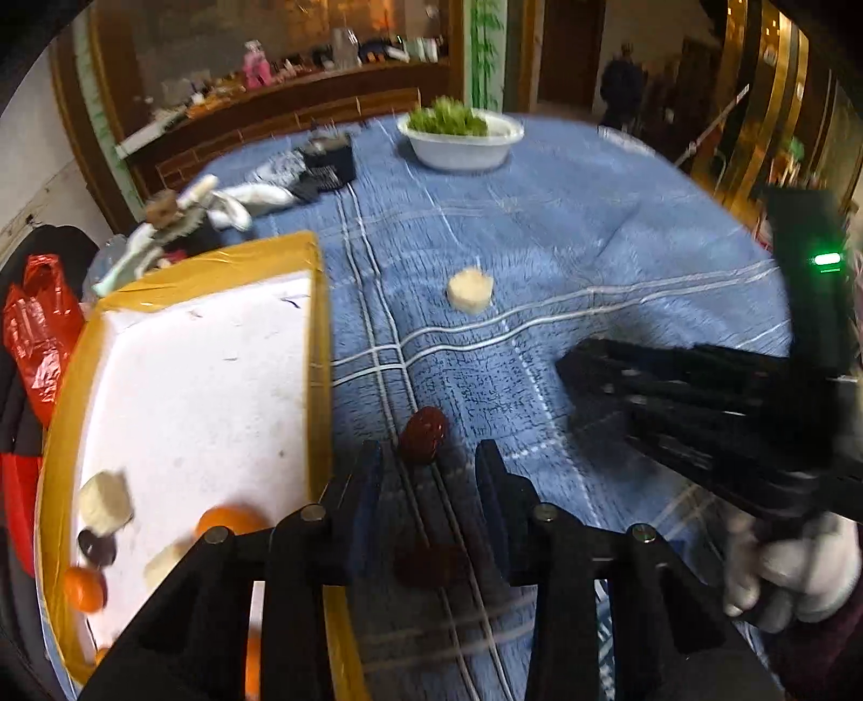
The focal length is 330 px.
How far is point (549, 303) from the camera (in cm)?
21.6
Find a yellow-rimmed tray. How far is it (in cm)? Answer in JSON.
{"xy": [196, 286], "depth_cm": 21.4}
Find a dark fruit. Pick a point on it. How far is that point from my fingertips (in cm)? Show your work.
Where the fingertips would meet: pixel (429, 449), depth ≈ 13.1 cm
Dark fruit: pixel (424, 434), depth ≈ 15.7 cm
Ahead = object depth - fingertip depth = 15.7 - 13.1 = 2.6 cm
Right of the fingertips ≈ -0.2 cm
Down from the fingertips ≈ -0.1 cm
Total distance = sqrt(ahead^2 + right^2 + down^2) = sqrt(2.6^2 + (-0.2)^2 + (-0.1)^2) = 2.6 cm
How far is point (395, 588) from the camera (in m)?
0.126
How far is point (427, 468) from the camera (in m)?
0.159
